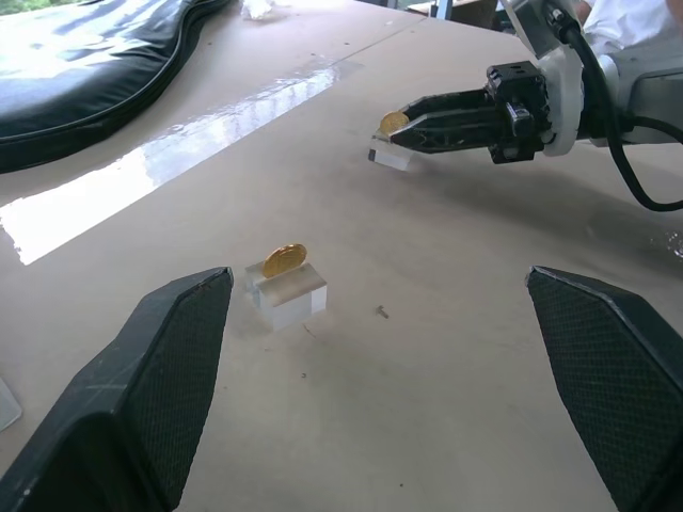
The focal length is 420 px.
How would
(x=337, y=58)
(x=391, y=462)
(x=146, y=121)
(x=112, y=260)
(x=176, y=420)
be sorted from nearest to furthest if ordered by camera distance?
(x=176, y=420)
(x=391, y=462)
(x=112, y=260)
(x=146, y=121)
(x=337, y=58)

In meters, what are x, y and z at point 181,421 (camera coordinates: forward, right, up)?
(0.071, -0.027, -0.028)

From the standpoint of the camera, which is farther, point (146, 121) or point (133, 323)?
point (146, 121)

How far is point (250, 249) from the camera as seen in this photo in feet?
0.76

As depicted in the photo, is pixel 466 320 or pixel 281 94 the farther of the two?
pixel 281 94

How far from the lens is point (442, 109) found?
10.52 inches

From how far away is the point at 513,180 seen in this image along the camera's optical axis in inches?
11.60

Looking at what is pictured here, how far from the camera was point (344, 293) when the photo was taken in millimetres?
212

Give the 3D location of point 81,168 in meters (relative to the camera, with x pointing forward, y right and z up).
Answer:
(0.291, -0.181, 0.063)

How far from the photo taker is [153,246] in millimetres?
229

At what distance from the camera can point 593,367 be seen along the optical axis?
7.5 centimetres

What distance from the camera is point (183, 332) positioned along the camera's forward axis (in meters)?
0.07

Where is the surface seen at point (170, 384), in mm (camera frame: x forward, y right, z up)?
(67, -27, -20)

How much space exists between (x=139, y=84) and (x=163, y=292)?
1.139ft

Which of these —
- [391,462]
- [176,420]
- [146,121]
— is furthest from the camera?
[146,121]

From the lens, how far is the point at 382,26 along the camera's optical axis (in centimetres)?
57.5

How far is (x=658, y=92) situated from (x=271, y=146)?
244mm

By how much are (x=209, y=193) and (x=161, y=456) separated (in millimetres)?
226

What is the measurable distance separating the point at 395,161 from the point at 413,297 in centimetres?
12.4

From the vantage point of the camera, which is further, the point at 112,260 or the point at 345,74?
the point at 345,74

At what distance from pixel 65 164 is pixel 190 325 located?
0.935 ft

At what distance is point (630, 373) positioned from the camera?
6.6 centimetres

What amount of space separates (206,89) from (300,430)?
0.34 m
